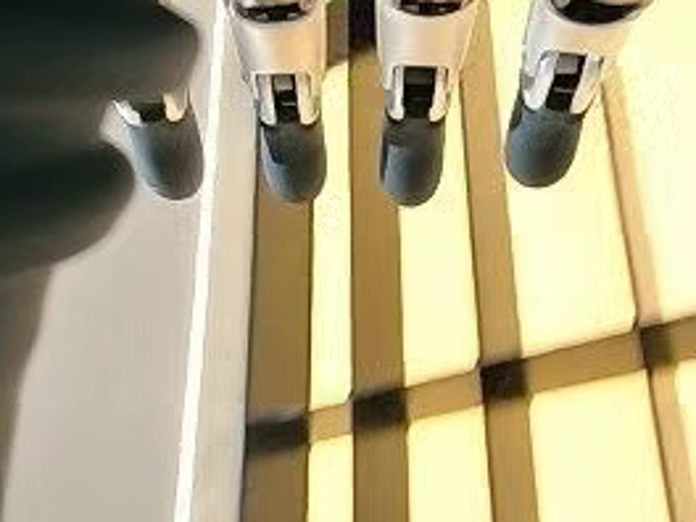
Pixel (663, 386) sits 76 centimetres from the camera.
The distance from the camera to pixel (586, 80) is 15 centimetres.
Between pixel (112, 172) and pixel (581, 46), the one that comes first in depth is pixel (112, 172).
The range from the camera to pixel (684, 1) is 90 centimetres.
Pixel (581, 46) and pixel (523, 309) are 72 centimetres apart.
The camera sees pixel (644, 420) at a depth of 75 centimetres.
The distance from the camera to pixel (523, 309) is 84 centimetres.
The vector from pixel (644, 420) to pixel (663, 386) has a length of 4 centimetres.
